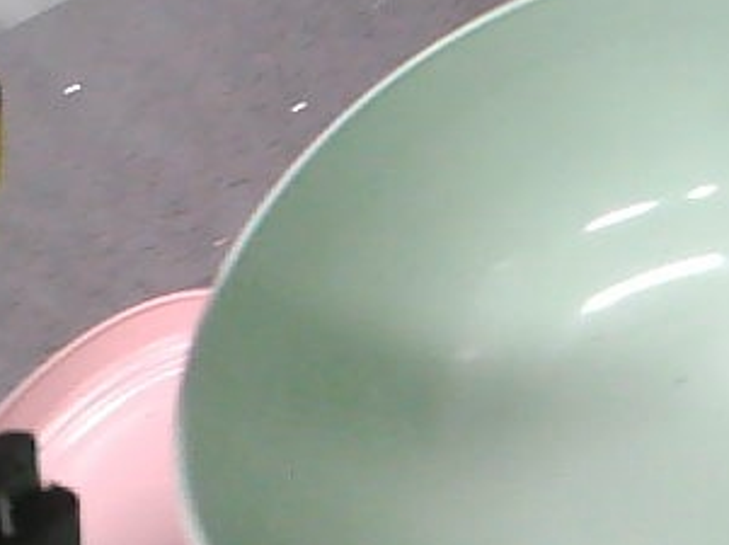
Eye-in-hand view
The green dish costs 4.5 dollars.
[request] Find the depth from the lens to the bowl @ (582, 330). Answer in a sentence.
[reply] I'd say 0.36 metres.
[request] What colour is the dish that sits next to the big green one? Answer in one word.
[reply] Pink
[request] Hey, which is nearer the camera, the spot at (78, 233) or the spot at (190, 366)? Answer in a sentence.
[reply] It looks like the spot at (190, 366) is nearer.
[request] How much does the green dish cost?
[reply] The green dish costs 4.5 dollars.
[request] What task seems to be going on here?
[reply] A gripper seems to be handling or moving dishes on a grey surface.
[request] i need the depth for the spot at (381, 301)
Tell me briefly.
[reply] Close to 0.35 metres.
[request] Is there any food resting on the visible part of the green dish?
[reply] No, the visible part of the green dish is empty.
